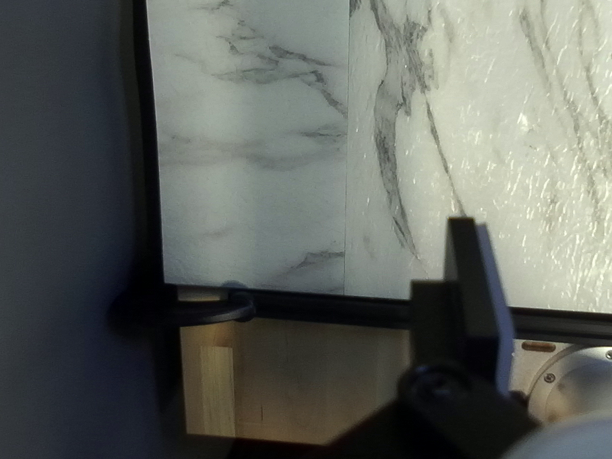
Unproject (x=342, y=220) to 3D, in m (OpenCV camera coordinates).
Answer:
(0.030, -0.007, 0.603)

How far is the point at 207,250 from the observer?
2.080 feet

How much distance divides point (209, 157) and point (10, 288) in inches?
7.43

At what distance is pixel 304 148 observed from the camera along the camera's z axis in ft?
1.931

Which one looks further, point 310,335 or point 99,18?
point 310,335

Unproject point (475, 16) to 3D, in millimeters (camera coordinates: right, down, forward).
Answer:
(125, -157, 532)

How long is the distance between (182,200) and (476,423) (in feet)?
1.791

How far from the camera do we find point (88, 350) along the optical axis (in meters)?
0.590

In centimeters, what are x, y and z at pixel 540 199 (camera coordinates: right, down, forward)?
(18.7, -2.4, 56.6)

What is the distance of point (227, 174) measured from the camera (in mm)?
608

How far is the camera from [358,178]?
58.9 cm

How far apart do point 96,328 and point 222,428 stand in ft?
0.574

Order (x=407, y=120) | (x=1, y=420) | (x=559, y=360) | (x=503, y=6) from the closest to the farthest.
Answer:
(x=1, y=420) < (x=503, y=6) < (x=407, y=120) < (x=559, y=360)

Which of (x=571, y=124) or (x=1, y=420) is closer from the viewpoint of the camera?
(x=1, y=420)

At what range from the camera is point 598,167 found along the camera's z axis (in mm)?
549

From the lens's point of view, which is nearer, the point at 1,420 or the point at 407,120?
the point at 1,420

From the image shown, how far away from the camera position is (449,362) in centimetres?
10.4

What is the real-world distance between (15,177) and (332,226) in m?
0.240

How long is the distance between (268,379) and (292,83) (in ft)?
0.893

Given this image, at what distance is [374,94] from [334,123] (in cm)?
3.9

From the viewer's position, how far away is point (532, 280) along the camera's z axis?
0.589m

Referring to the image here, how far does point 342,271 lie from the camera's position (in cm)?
61.8

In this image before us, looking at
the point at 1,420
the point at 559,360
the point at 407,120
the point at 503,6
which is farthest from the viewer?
the point at 559,360
